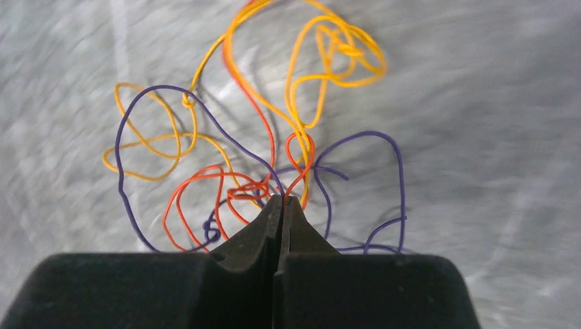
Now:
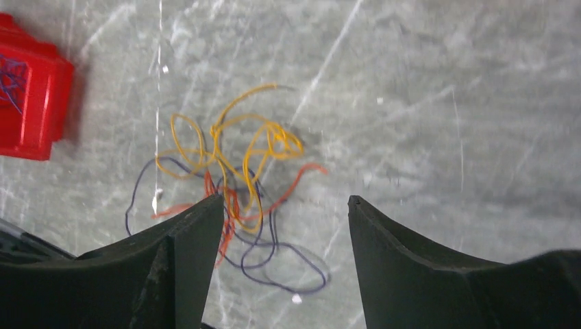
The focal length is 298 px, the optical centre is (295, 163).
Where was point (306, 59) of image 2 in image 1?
[103, 79]
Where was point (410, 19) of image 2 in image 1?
out of view
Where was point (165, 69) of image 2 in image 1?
out of view
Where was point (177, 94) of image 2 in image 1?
[14, 167]
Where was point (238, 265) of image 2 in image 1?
hidden
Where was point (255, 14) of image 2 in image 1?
[30, 49]
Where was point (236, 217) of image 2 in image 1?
hidden
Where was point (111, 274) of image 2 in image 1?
on the gripper
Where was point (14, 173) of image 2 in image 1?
out of view
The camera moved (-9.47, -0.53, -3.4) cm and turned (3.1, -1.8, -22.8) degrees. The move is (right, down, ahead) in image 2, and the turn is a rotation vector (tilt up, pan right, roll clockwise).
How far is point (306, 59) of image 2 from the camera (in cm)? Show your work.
Same point in image 1: (103, 79)
Lens distortion: small
Corrected for the turn = (103, 79) rotated by (-3.1, 1.8, 22.8) degrees = (162, 34)
Parallax in x = 162 - 306 = -144 px
Pixels from centre = 162 - 295 = -133 px
Depth = (focal length * move right - pixels from centre * move ahead) / parallax = (298 * (-9.47) - (-133) * (-3.4)) / (-144) = (-2822.06 - 452.2) / (-144) = -3274.26 / (-144) = 22.7 cm
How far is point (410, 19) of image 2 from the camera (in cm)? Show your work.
Same point in image 1: out of view, so can't triangulate
Depth by eye ~ 19.3 cm
